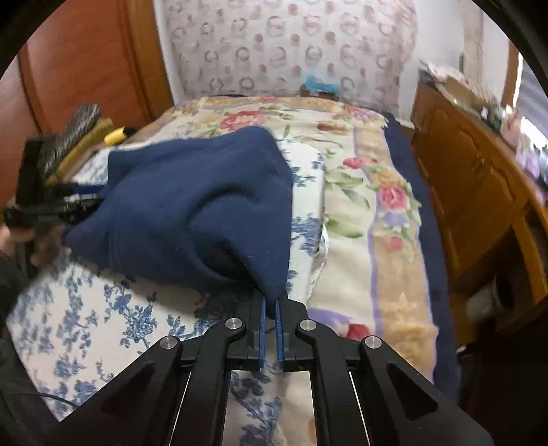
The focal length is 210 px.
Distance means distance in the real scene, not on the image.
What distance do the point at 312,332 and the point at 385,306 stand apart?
40.8cm

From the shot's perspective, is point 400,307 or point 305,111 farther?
point 305,111

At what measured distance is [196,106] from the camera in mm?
1156

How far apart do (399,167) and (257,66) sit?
5.330 feet

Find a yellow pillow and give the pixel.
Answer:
(92,137)

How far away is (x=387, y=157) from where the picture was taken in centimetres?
73.5

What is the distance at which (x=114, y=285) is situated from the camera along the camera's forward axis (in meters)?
0.169

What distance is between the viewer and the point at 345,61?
4.229 ft

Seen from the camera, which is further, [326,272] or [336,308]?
[326,272]

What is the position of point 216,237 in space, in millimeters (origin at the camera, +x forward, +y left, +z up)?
(119, 30, -5)

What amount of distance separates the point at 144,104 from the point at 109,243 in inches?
56.17

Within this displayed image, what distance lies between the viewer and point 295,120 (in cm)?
94.6

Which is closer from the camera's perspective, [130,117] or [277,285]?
[277,285]

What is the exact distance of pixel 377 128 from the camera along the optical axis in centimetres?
90.5

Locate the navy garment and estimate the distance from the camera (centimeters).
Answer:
[206, 206], 12.9 centimeters

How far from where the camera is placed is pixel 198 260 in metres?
0.126

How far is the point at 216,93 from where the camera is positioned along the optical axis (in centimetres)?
182.0

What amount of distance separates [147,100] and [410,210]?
159.9 cm

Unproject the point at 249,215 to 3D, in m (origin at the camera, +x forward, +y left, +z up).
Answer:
(0.135, 0.012, 0.008)

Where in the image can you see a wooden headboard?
[89, 69]
